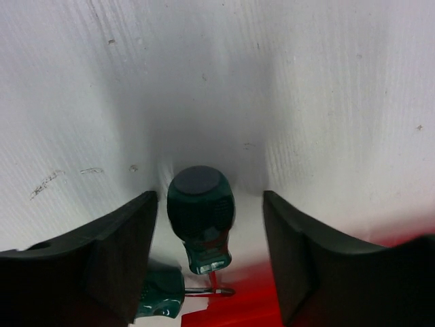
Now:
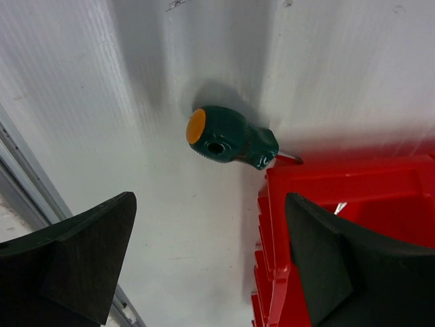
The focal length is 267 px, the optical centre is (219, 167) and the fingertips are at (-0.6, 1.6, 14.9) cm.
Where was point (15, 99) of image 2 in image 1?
out of view
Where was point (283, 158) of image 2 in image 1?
[205, 295]
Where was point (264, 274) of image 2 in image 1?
out of view
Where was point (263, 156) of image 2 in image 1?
[164, 307]
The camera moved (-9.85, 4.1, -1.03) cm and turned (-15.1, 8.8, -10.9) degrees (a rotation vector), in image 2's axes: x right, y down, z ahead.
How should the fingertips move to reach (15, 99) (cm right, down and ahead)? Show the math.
Same point in image 1: out of view, so can't triangulate
Depth by eye ≈ 15.7 cm
Right of the camera ≈ -12.2 cm
Down from the camera ≈ -4.1 cm
Offset = (right, down, depth) − fingertips = (-12.2, -4.1, 15.7) − (-0.6, 1.6, 14.9) = (-11.6, -5.7, 0.8) cm
Between the fingers? no
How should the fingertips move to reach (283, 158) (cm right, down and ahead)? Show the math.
Same point in image 1: (205, 295)
Lens distortion: small
Without the rotation = (205, 295) rotated by (15.1, -8.8, 10.9) degrees = (150, 211)
Parallax in x = 150 − 283 = -133 px
Pixels from centre = 150 − 219 = -69 px
Depth = (focal length × move right − pixels from centre × move ahead) ÷ parallax = (267 × (-9.85) − (-69) × (-1.03)) ÷ (-133) = (-2629.95 − 71.07) ÷ (-133) = -2701.02 ÷ (-133) = 20.3 cm
Right of the camera = (x − centre x) × depth ÷ focal length = (283 − 219) × 20.3 ÷ 267 = 4.9 cm
Down from the camera = (y − centre y) × depth ÷ focal length = (158 − 167) × 20.3 ÷ 267 = -0.7 cm
Offset = (right, down, depth) − fingertips = (4.9, -0.7, 20.3) − (-0.6, 1.6, 14.9) = (5.5, -2.3, 5.4) cm
Between the fingers? no
